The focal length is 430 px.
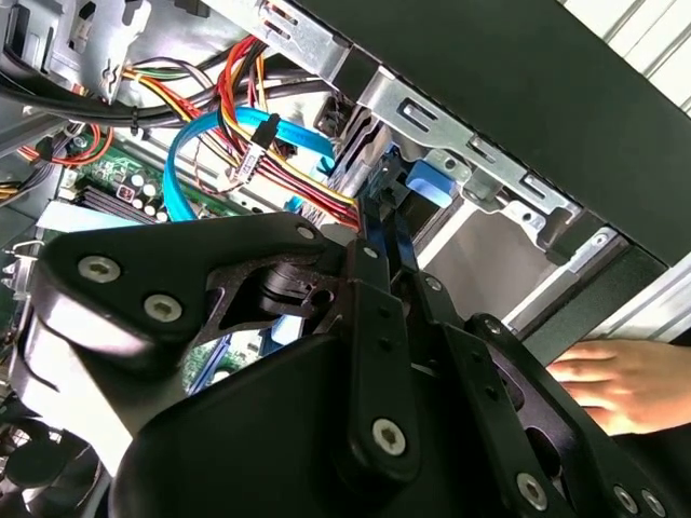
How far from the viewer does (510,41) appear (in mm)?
111

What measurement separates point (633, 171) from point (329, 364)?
0.369 feet

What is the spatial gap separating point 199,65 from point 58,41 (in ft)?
0.260

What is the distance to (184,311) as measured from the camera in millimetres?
71

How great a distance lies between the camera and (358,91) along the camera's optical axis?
123mm

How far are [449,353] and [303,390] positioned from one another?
0.036 m

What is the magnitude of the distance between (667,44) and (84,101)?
0.349 meters

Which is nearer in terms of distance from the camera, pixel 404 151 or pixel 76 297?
pixel 76 297

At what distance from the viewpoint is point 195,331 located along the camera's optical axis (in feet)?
0.231

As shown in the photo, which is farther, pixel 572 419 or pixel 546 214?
pixel 546 214

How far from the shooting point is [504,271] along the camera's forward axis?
21.4 centimetres

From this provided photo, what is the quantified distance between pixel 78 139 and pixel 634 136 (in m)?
0.309

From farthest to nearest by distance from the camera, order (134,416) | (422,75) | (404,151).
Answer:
1. (404,151)
2. (422,75)
3. (134,416)

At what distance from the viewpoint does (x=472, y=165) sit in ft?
0.493

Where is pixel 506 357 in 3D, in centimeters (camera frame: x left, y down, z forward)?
(-4.2, 2.6, 11.0)

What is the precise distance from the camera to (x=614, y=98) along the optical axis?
0.388 ft

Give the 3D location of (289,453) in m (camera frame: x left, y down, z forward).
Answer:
(0.008, 0.029, 0.063)

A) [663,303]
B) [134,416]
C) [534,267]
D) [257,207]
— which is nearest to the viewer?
[134,416]

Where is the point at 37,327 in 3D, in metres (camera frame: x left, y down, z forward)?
(0.050, 0.012, 0.069)

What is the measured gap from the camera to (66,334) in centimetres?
6.7

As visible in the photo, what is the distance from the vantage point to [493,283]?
0.218 metres

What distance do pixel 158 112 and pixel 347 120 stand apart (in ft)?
0.355

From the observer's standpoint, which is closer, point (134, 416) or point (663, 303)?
point (134, 416)
